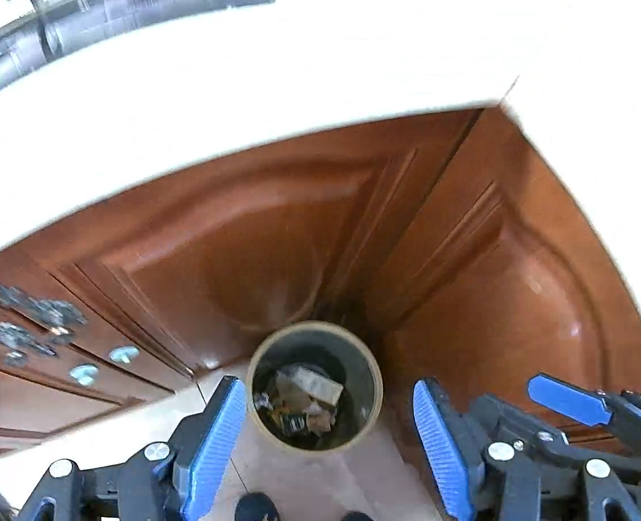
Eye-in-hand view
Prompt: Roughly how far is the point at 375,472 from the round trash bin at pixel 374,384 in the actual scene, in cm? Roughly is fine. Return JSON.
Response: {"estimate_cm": 33}

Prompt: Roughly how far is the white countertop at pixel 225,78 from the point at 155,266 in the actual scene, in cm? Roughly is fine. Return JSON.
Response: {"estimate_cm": 17}

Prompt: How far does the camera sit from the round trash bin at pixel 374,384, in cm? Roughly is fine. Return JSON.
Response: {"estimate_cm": 59}

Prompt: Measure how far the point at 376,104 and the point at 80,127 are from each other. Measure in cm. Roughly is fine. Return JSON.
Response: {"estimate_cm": 15}

